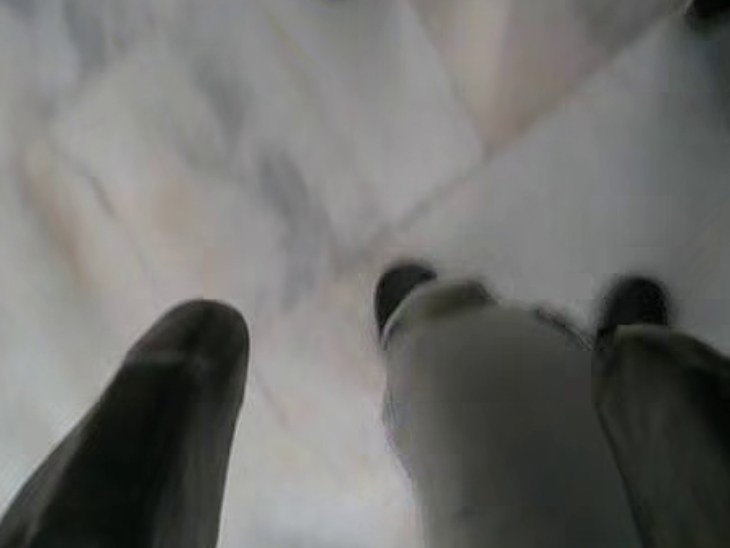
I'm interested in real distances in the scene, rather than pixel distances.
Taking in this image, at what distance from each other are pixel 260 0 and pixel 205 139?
0.138m

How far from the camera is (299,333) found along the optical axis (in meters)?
0.627

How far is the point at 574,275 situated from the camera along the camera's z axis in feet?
2.053

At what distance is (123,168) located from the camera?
617mm

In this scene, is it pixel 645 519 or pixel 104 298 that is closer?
pixel 645 519

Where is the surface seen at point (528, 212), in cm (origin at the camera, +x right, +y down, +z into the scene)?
(15.5, -5.8, 62.1)

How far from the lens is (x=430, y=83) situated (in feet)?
2.008

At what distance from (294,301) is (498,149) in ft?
0.786

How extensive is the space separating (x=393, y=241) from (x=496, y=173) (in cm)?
11.6

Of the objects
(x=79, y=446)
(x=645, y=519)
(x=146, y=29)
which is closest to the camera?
(x=79, y=446)

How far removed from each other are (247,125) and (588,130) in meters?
0.320

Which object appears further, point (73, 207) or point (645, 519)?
point (73, 207)

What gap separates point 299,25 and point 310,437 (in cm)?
38.9

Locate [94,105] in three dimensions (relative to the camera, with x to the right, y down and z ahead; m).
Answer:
(-0.254, -0.157, 0.612)

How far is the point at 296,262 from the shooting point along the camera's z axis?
623 mm

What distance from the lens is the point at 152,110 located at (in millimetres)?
612

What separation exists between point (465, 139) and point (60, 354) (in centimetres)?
43.8

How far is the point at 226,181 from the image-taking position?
61.8cm

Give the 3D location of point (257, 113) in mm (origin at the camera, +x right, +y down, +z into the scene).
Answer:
(-101, -149, 613)

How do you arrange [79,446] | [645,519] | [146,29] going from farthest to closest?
[146,29]
[645,519]
[79,446]

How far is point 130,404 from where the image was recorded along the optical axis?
0.224 feet

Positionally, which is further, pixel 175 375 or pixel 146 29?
pixel 146 29

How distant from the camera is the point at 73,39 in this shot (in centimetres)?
60.7
